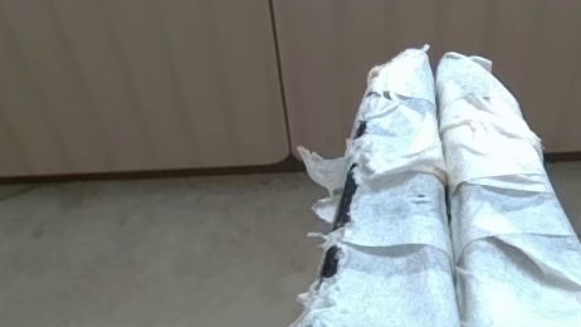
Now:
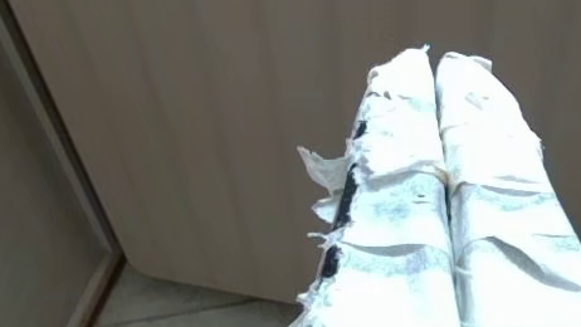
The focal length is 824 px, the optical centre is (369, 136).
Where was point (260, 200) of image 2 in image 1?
[0, 65]
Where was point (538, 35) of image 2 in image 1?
out of view
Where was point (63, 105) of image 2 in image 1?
out of view
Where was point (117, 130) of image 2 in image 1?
out of view
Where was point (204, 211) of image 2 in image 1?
out of view
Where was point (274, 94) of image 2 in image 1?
out of view
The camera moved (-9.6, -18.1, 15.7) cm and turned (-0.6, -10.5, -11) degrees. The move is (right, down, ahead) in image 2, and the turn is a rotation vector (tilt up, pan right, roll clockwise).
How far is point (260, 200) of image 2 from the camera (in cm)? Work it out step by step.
Same point in image 1: (0, 65)
Lens distortion: small
Corrected for the turn = (0, 65) rotated by (0.6, 10.5, 11) degrees = (188, 10)
Parallax in y = 10 - 200 = -190 px
Pixels from centre = 10 - 136 = -126 px
Depth = (focal length * move down - pixels from centre * move ahead) / parallax = (824 * (-18.1) - (-126) * 15.7) / (-190) = (-14914.4 - (-1978.2)) / (-190) = -12936.2 / (-190) = 68.1 cm
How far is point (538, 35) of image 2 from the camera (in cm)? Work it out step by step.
Same point in image 1: out of view, so can't triangulate
Estimated depth: about 47.0 cm
